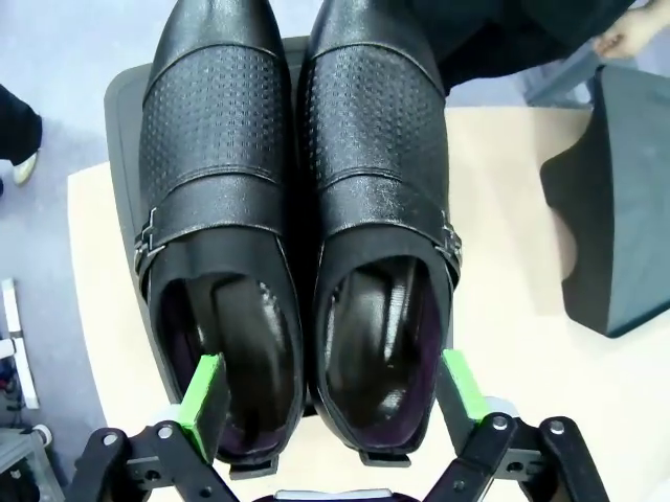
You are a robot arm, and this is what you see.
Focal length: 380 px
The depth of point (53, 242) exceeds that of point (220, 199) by 96.9 centimeters.
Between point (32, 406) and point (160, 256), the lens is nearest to point (160, 256).
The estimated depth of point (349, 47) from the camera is 16.9 centimeters.
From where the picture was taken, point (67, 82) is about 110.0 centimeters away.
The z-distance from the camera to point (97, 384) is 29.6 centimeters.
